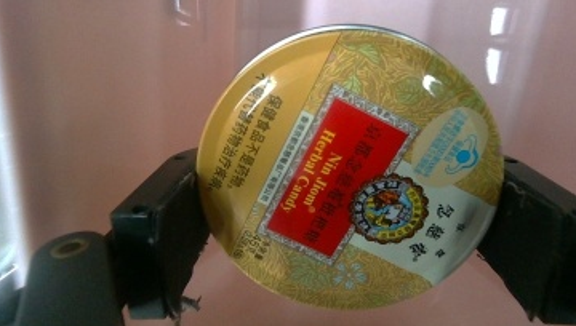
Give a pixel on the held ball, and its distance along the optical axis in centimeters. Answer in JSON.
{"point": null, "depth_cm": null}
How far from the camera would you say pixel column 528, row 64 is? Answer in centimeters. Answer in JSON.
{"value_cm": 16.3}
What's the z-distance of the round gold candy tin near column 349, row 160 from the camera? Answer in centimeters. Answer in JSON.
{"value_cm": 7.6}
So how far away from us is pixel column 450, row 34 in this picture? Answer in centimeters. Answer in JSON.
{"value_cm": 16.3}
